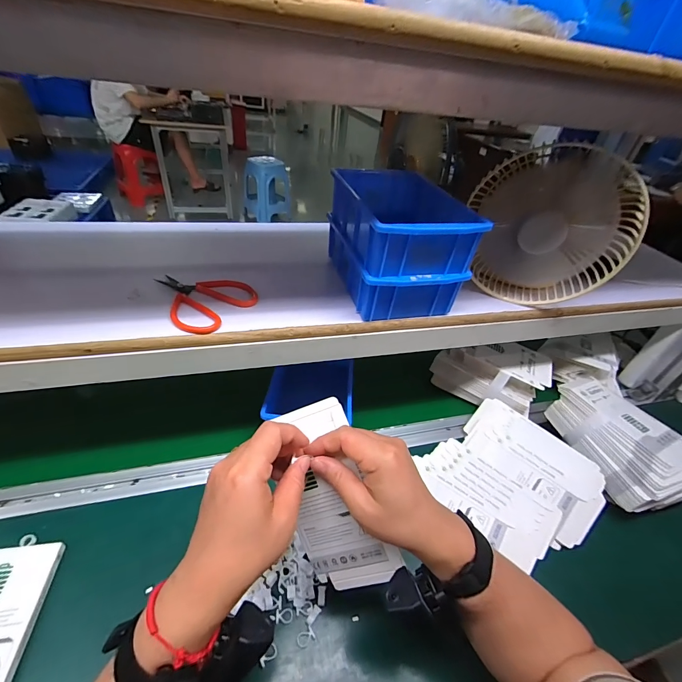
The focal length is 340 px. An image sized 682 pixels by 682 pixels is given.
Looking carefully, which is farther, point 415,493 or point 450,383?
point 450,383

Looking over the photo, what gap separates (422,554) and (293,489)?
4.51 inches

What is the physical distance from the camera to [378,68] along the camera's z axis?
24.9cm

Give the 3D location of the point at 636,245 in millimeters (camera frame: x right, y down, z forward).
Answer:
(337, -109, 390)

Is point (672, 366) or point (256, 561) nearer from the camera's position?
point (256, 561)

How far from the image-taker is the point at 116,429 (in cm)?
78.2

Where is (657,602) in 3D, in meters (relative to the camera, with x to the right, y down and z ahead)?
(0.894, 0.739, 0.965)

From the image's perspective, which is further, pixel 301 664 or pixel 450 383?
pixel 450 383

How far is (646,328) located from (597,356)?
16.6 cm

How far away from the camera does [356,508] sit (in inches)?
10.69

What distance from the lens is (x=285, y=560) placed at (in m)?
0.402

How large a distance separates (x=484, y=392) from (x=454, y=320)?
229 millimetres

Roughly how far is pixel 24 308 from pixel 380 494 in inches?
24.22

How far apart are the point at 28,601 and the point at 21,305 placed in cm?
41.1

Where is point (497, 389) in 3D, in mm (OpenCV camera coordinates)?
(269, 83, 586)

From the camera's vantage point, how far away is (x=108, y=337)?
2.074 feet

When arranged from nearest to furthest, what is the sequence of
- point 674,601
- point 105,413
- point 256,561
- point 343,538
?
point 256,561, point 343,538, point 105,413, point 674,601

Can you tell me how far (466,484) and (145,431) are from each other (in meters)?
0.732

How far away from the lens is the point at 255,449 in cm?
24.6

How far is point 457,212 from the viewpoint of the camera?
0.405 metres

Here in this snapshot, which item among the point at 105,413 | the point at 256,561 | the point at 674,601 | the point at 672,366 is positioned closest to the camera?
the point at 256,561

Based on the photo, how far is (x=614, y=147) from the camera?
27.52 inches

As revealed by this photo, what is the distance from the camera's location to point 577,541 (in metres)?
0.454
